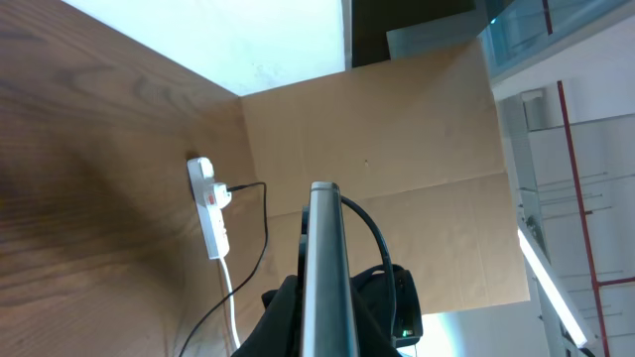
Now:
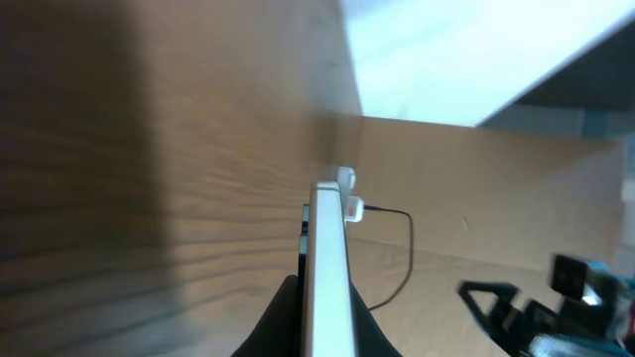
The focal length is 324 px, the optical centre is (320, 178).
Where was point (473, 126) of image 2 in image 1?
[344, 69]
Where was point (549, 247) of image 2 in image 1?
[444, 160]
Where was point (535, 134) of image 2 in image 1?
[400, 59]
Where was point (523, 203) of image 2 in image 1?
[411, 128]
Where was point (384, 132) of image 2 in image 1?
[264, 105]
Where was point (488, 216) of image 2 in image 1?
[385, 151]
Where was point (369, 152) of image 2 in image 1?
[257, 130]
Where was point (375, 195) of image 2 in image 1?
[274, 169]
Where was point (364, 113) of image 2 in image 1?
[237, 94]
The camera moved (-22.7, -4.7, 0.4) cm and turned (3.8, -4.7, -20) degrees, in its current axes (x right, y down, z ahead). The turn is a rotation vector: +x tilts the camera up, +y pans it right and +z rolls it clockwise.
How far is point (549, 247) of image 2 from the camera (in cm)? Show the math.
Same point in image 1: (444, 160)
Lens distortion: small
Corrected for the turn = (444, 160) rotated by (-3.8, 4.7, 20) degrees = (470, 231)
Parallax in x = 470 - 549 = -79 px
Pixels from centre = 470 - 320 = 150 px
Depth = (focal length * move right - pixels from centre * move ahead) / parallax = (324 * (-22.7) - 150 * 0.4) / (-79) = (-7354.8 - 60) / (-79) = -7414.8 / (-79) = 93.9 cm
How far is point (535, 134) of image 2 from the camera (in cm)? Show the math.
Same point in image 1: (400, 59)
Lens distortion: small
Corrected for the turn = (400, 59) rotated by (-3.8, 4.7, 20) degrees = (459, 119)
Parallax in x = 459 - 535 = -76 px
Pixels from centre = 459 - 320 = 139 px
Depth = (focal length * move right - pixels from centre * move ahead) / parallax = (324 * (-22.7) - 139 * 0.4) / (-76) = (-7354.8 - 55.6) / (-76) = -7410.4 / (-76) = 97.5 cm
